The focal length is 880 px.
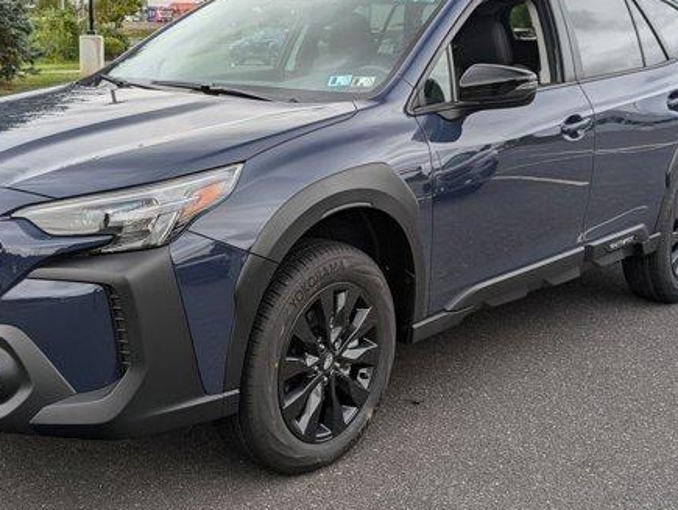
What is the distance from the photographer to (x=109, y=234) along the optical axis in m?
2.43

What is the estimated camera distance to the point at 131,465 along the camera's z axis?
122 inches

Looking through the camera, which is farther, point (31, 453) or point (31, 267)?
point (31, 453)

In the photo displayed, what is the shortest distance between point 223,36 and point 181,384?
6.64ft

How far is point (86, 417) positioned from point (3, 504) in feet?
2.05

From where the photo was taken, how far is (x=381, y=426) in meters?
3.48

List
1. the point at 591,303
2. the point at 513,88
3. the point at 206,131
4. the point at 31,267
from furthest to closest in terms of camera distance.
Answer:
1. the point at 591,303
2. the point at 513,88
3. the point at 206,131
4. the point at 31,267

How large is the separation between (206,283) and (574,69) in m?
2.30

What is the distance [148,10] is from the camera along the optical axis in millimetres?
60526

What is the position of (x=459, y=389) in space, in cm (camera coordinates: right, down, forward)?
(51, 57, 387)

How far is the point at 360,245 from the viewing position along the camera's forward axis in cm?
332

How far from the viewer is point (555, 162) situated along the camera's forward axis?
3841mm

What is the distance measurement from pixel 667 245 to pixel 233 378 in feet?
9.86

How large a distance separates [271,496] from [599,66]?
8.45 feet

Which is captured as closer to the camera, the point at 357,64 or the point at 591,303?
the point at 357,64

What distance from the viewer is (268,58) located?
12.4ft

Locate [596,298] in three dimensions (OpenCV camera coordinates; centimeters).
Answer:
(146, 25, 519)

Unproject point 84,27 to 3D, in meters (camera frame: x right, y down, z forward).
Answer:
(-11.69, -10.48, 39.72)

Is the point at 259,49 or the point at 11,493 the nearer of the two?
the point at 11,493

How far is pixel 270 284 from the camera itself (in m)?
2.79

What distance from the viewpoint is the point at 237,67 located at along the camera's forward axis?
3.78m

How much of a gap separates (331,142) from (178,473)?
49.3 inches

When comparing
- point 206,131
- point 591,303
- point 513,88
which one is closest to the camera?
point 206,131
